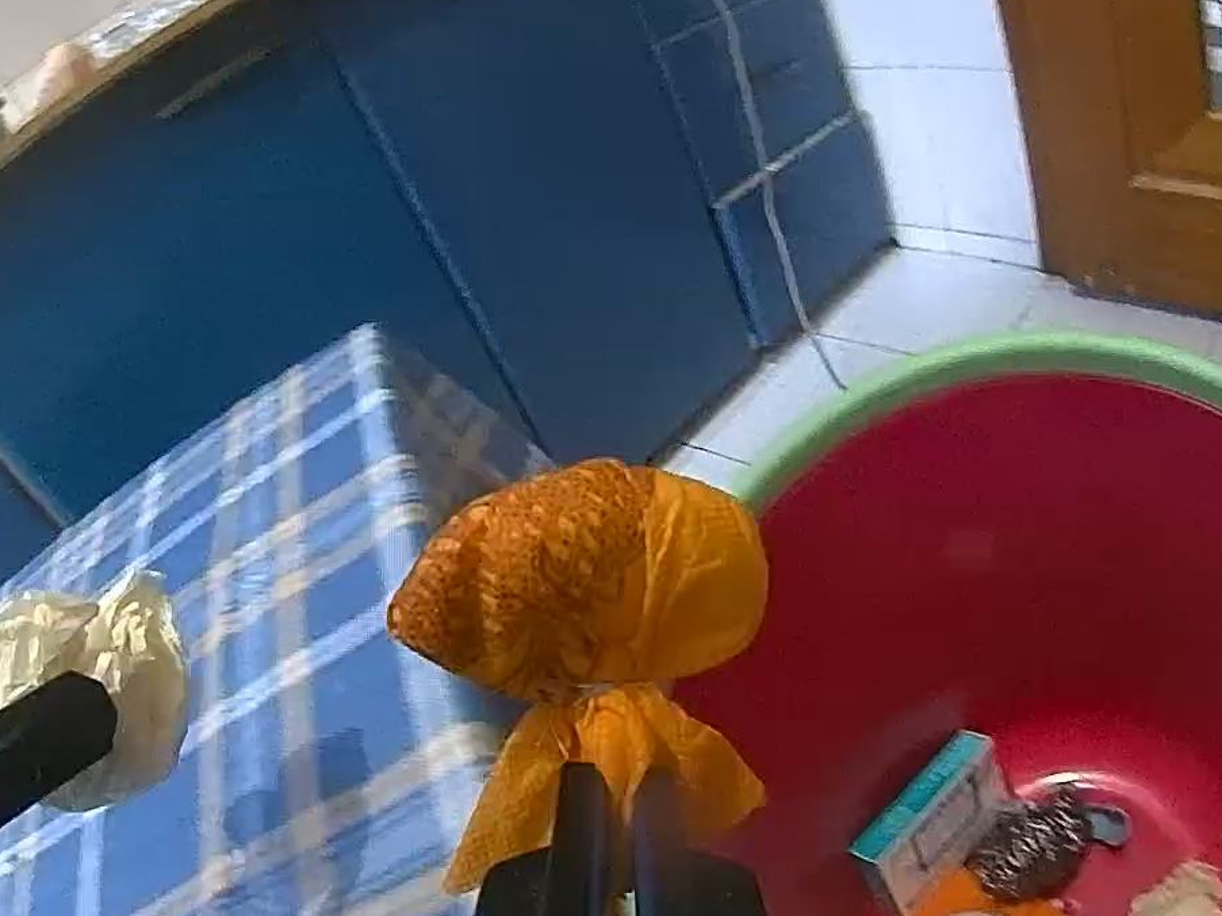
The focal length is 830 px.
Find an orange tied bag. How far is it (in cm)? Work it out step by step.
Position in the image: (583, 594)
Edges: (554, 470), (621, 815)
Span in pixels = sqrt((621 - 554)**2 + (815 - 470)**2) = 351 px
Actual span ~ 5.0 cm
Distance = focal length * actual span / span in pixels = 830 * 5.0 / 351 = 11.8 cm
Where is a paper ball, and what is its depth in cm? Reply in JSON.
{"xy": [83, 642], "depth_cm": 14.5}
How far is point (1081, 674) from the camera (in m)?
0.35
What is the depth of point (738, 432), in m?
1.15
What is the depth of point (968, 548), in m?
0.31
